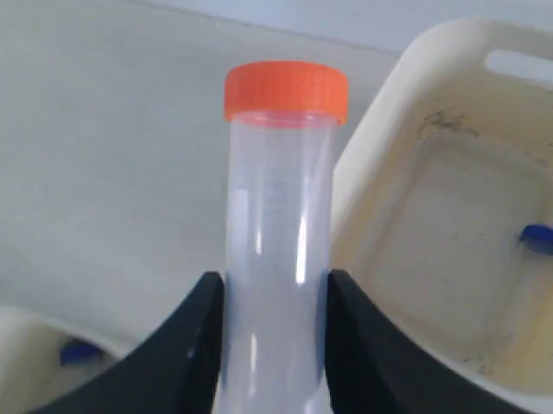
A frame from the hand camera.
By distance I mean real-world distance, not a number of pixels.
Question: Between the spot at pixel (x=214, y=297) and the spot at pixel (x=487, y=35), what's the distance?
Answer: 30.2 cm.

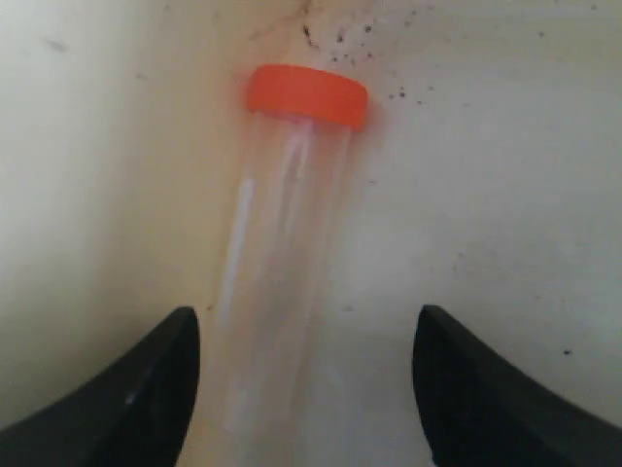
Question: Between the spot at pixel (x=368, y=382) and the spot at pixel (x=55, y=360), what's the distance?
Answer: 8.1 cm.

